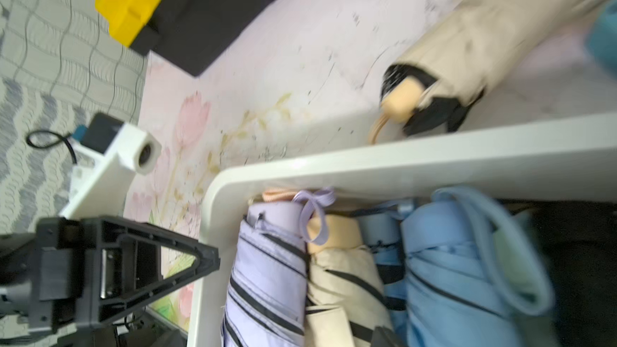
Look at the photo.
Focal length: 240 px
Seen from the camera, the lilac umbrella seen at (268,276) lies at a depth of 160 mm.
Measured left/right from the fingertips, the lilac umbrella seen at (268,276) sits 4 mm to the left.
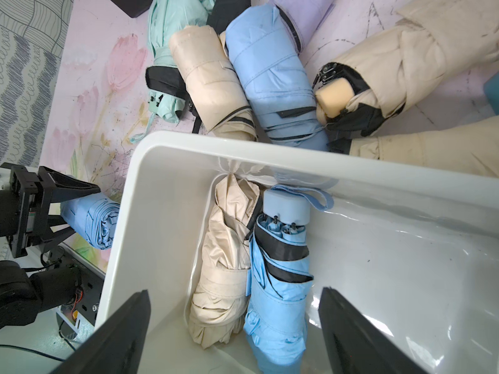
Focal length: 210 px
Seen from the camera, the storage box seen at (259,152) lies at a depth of 124 mm.
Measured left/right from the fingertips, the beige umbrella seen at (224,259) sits 9 mm to the left.
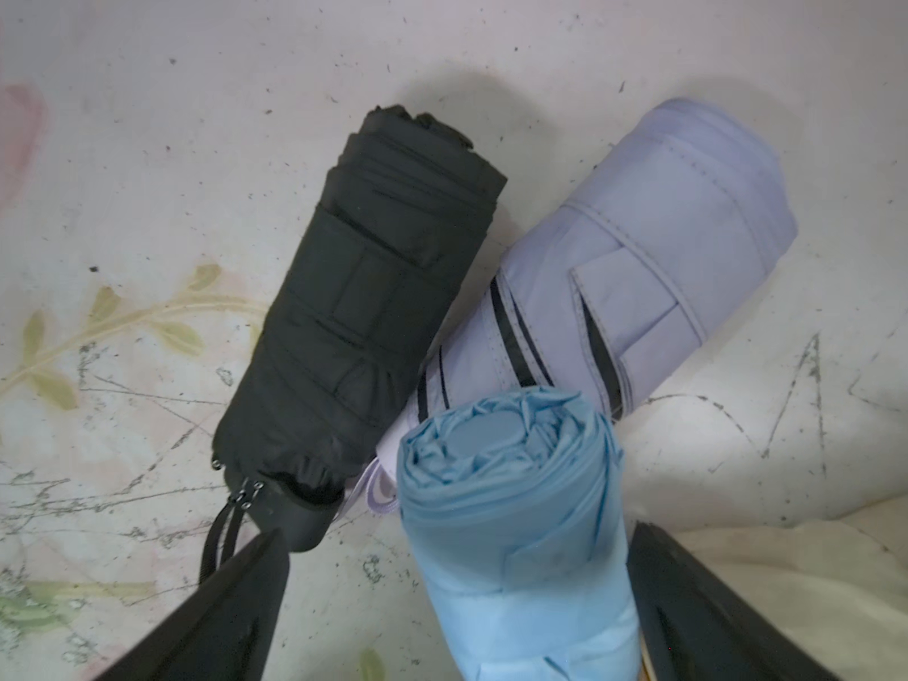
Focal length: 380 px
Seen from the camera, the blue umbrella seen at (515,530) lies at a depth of 87 mm.
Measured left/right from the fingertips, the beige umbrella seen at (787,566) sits 107 mm to the right.
